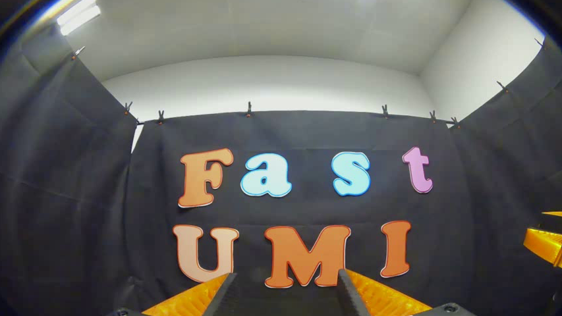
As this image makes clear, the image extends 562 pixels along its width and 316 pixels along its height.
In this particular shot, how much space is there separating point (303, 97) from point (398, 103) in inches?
40.42

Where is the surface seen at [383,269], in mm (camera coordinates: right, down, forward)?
(439, 527, 699)

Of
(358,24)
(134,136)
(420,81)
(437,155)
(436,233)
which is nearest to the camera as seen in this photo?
(436,233)

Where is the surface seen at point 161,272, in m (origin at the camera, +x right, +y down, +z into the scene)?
(-0.574, 0.601, 0.735)

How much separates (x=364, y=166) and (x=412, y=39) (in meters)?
2.119

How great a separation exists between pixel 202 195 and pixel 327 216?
57.1cm

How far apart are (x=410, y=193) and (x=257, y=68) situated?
2004 millimetres

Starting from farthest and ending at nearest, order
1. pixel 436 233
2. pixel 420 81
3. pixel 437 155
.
pixel 420 81 → pixel 437 155 → pixel 436 233

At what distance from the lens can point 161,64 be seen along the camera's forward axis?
212.0cm

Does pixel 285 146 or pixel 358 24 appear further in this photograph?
pixel 358 24

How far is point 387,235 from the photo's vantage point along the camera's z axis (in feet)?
2.509

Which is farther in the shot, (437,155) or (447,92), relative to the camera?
(447,92)

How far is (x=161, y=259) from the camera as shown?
0.772 m

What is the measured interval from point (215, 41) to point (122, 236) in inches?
89.79

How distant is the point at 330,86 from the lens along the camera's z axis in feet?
6.618

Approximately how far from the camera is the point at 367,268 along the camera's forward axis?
0.713 metres

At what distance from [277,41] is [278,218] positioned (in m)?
2.186

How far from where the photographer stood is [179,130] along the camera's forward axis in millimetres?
1080

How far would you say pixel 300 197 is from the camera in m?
0.885

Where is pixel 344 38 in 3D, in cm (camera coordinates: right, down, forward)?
(71.8, -157.1, 196.7)

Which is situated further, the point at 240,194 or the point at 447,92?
the point at 447,92

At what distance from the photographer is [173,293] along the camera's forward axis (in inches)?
27.17

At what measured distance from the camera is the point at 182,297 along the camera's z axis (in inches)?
3.39
